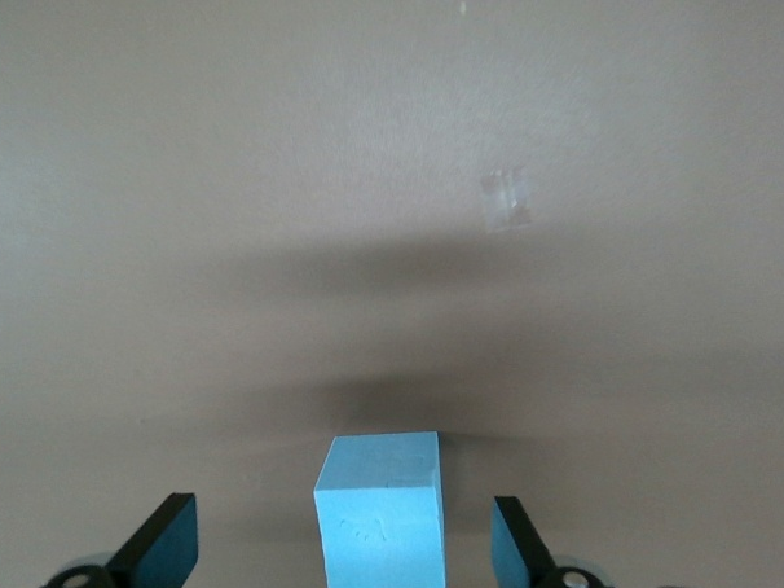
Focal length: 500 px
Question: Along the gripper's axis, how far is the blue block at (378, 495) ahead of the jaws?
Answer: 7.6 cm

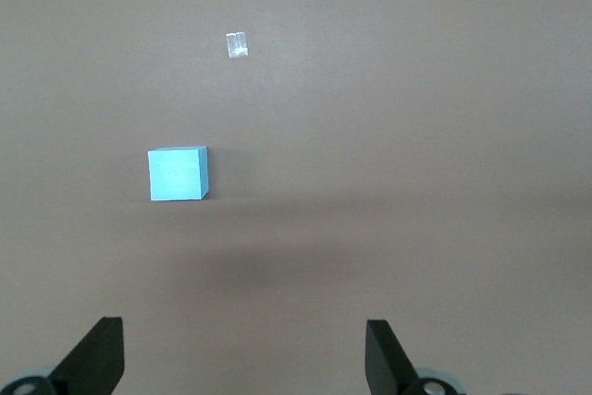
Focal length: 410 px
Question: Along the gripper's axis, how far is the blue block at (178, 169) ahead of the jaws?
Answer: 32.1 cm

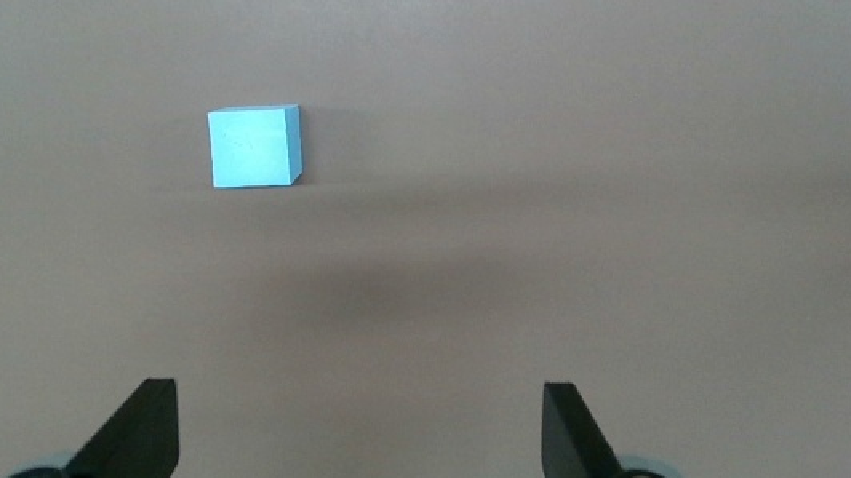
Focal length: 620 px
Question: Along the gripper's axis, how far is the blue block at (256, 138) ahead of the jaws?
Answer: 31.4 cm

